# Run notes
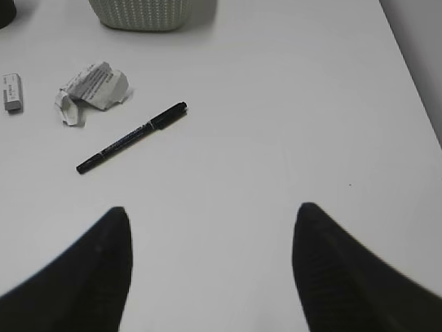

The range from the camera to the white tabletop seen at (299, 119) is 458 millimeters.
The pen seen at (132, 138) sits 420 millimeters from the camera.
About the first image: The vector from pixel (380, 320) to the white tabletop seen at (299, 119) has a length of 404 millimeters.
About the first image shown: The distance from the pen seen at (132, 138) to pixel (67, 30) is 217 millimeters.
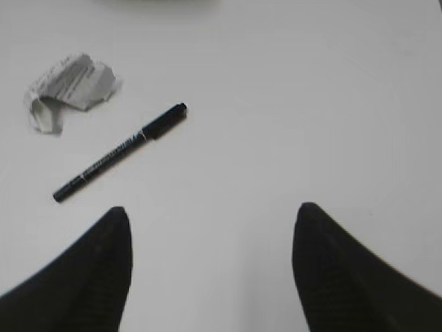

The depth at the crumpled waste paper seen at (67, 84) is 348 millimeters.
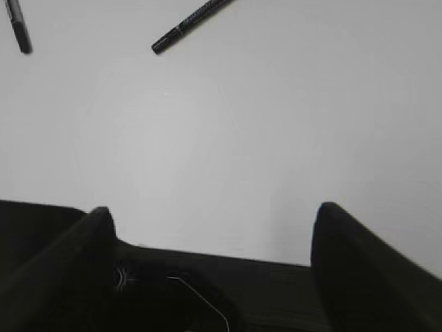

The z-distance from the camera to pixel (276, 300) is 955 millimeters.
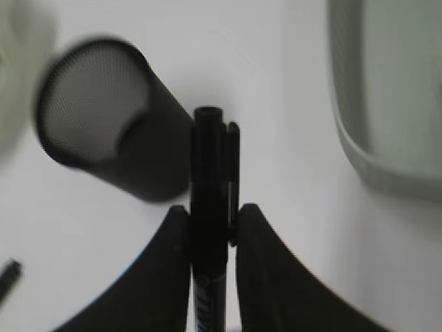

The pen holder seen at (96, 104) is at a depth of 278 millimeters.
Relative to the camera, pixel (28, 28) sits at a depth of 405 millimeters.
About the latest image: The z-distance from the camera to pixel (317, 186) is 290 millimeters.
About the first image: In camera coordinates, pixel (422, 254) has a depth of 369 millimeters.
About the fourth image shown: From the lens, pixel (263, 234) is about 99 millimeters away.
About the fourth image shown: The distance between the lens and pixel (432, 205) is 268 millimeters.
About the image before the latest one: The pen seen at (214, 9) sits 339 millimeters from the camera.
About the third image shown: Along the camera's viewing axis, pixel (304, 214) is 306 millimeters out.
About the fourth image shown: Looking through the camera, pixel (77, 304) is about 315 millimeters away.
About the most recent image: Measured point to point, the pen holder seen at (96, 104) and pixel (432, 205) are 237 millimeters apart.
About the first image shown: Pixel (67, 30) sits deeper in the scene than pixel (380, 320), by 462 millimeters.
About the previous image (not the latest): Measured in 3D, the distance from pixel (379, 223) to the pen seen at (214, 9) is 219 millimeters.
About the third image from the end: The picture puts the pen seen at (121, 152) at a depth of 347 millimeters.
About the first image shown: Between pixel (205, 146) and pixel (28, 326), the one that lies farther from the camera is pixel (205, 146).
